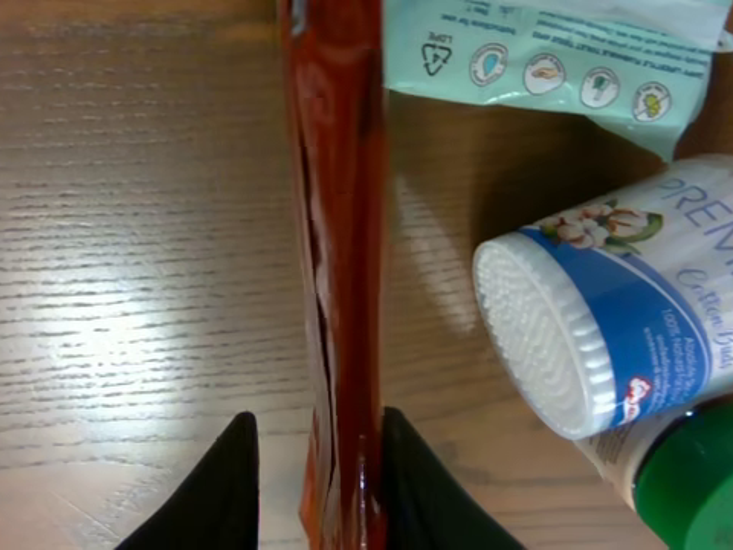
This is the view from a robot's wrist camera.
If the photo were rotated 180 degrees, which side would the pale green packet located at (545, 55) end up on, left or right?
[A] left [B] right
[A]
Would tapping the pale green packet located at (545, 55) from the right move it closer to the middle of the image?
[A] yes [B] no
[A]
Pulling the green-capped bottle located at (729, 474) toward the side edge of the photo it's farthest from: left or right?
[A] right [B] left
[B]
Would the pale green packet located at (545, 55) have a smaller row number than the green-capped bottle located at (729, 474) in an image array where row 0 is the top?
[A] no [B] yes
[B]
